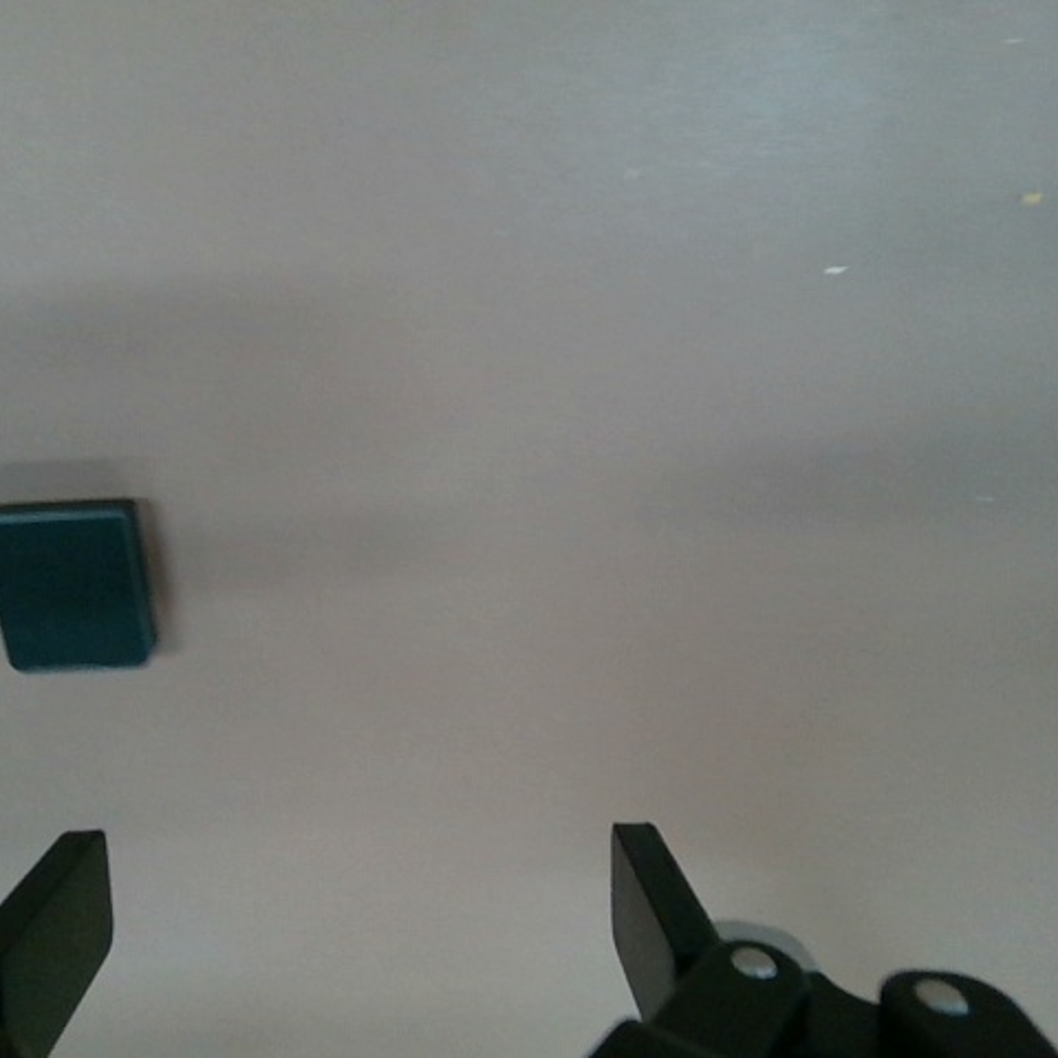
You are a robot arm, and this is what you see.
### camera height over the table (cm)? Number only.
37.9

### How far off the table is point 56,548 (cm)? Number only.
1.7

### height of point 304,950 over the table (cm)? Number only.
0.0

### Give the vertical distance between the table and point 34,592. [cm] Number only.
1.8

